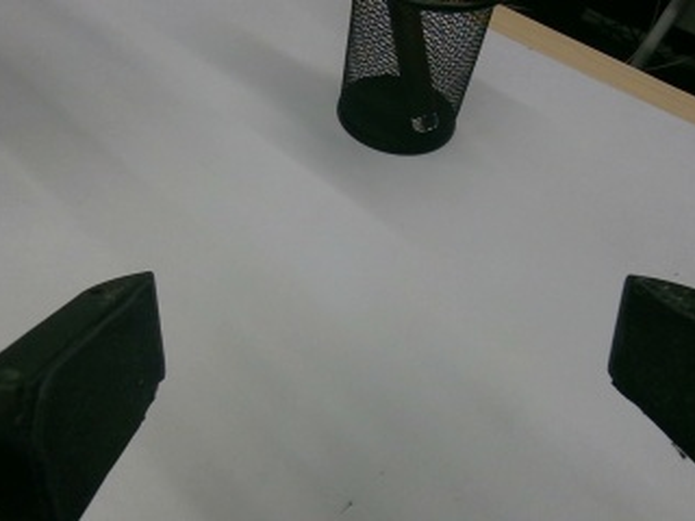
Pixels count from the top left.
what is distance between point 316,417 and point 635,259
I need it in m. 0.207 m
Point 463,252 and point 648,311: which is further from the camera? point 463,252
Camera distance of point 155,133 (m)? 0.294 m
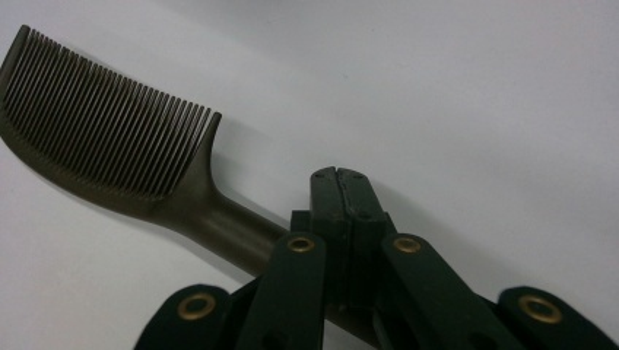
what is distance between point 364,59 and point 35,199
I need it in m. 0.150 m
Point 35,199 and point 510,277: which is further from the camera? point 35,199
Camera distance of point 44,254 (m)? 0.121 m
